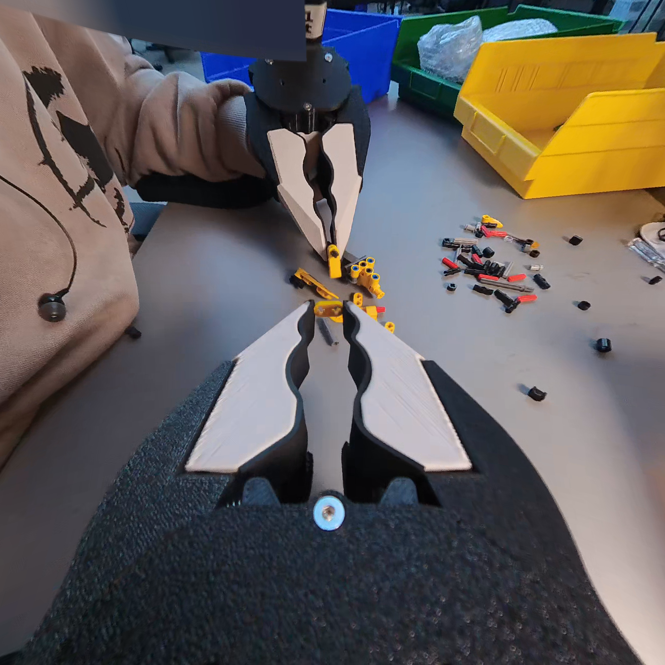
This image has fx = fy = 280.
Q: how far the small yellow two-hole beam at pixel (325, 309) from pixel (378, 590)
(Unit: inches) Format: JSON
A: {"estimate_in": 4.7}
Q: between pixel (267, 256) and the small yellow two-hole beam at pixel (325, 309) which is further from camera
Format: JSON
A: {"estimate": "pixel (267, 256)"}
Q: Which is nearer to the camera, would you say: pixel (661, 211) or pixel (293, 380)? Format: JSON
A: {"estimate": "pixel (293, 380)"}
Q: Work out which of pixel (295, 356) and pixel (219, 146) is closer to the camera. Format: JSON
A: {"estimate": "pixel (295, 356)"}
